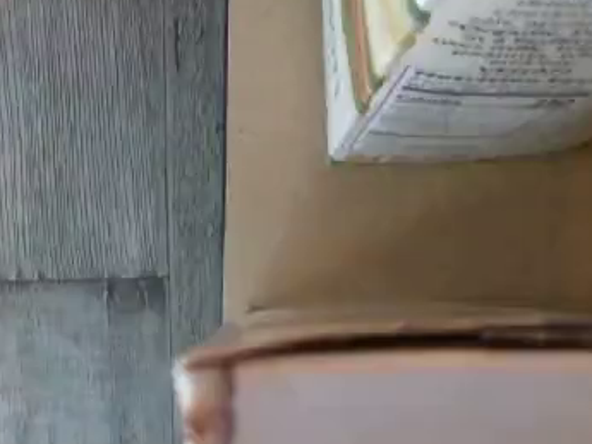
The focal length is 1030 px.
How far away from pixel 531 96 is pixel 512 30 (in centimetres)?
4.8

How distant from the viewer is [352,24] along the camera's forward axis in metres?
0.206

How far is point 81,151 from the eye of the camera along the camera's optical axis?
1.228 feet

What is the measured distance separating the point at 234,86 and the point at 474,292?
8.9 centimetres

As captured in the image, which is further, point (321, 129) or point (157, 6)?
point (157, 6)

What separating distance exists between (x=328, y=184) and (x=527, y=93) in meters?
0.112

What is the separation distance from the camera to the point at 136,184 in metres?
0.374

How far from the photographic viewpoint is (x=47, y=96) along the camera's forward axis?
0.376 metres

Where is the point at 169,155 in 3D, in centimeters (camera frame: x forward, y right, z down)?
(37.5, -4.6, -2.4)

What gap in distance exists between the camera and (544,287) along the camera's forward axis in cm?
29.0

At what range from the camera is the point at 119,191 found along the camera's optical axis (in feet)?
1.225

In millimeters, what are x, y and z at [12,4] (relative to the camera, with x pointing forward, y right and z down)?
(379, -104, -80)

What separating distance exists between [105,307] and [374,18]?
0.722 feet

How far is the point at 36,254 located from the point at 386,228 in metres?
0.144

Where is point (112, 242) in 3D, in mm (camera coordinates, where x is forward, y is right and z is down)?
(372, -67, 7)

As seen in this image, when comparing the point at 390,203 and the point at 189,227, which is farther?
the point at 189,227

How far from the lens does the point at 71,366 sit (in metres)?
0.367

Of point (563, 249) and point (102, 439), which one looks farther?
point (102, 439)

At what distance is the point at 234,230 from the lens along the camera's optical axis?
11.57 inches

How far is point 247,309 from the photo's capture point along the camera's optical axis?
29.1cm

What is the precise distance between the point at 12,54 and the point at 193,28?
6.7cm
